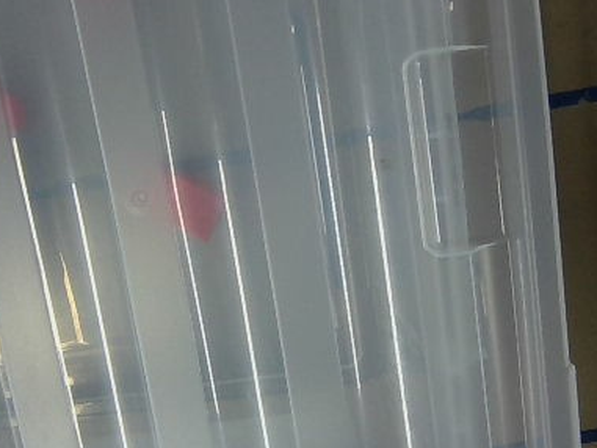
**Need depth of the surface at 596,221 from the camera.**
Depth: 48.7 centimetres.

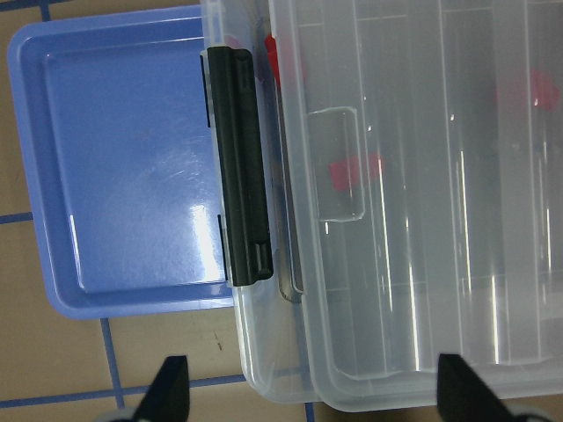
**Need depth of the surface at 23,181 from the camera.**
Depth: 48.6 centimetres.

